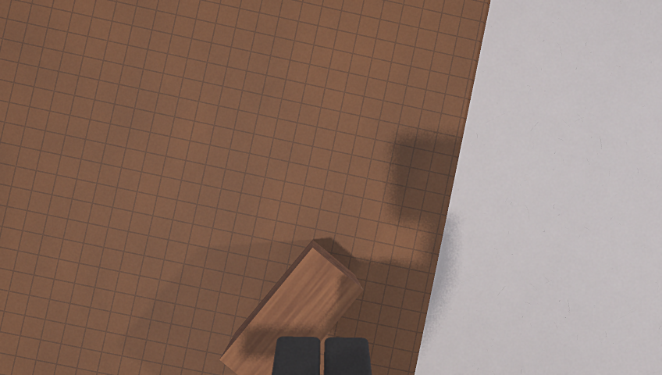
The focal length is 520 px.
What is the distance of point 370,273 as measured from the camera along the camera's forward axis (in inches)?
9.94

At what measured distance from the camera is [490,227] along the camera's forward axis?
1.207 metres

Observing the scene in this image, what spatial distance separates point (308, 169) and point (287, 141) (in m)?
0.017

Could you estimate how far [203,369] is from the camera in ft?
0.816

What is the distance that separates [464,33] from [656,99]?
1208mm

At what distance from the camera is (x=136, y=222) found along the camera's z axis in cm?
24.9

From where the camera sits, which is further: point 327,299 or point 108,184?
point 108,184

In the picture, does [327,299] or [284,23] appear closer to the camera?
[327,299]

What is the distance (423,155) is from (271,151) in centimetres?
7.5

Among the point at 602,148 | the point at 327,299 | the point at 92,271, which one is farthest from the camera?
the point at 602,148

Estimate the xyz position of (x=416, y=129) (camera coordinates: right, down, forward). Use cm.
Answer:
(4.2, -2.9, 25.5)

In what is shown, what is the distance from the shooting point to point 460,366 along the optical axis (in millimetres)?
1198

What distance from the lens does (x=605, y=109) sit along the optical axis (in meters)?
1.222

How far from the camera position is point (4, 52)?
0.249m

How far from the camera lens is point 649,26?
123.1 cm

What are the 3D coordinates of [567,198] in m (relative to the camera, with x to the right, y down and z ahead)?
(0.555, 0.025, 1.215)

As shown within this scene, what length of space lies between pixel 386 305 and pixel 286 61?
0.424ft
